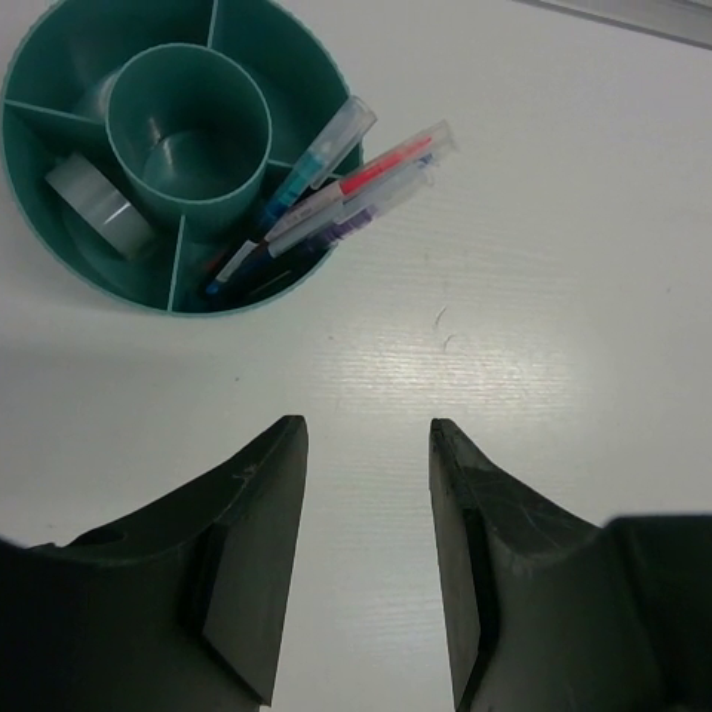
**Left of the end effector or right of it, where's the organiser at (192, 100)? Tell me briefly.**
From what I can see, left.

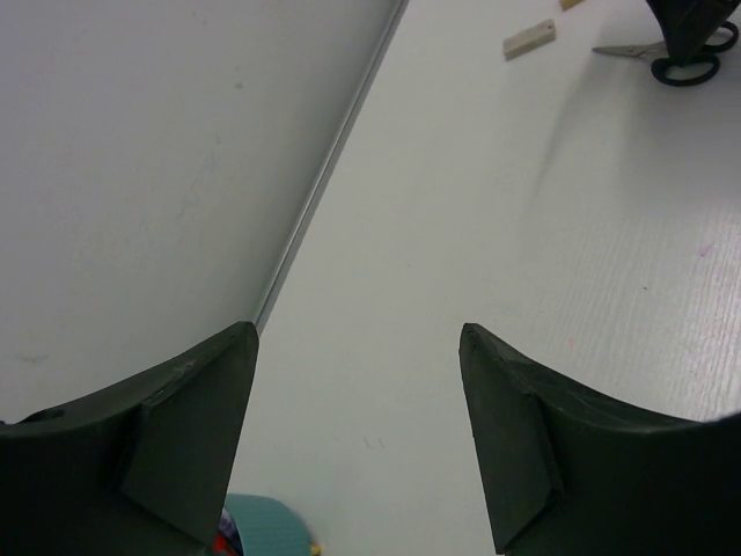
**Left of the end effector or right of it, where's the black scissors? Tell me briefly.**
From what I can see, right.

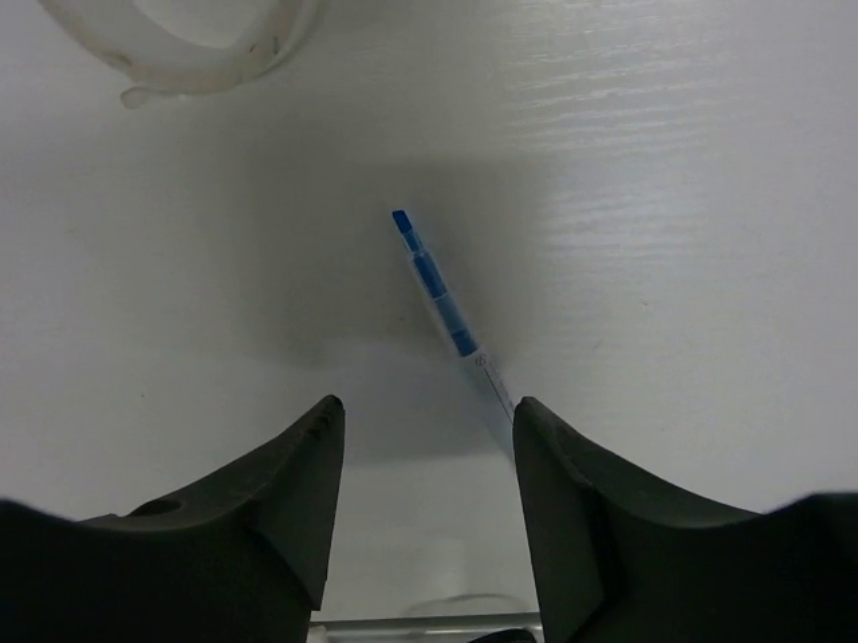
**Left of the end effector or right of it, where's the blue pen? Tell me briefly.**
From what I can see, right.

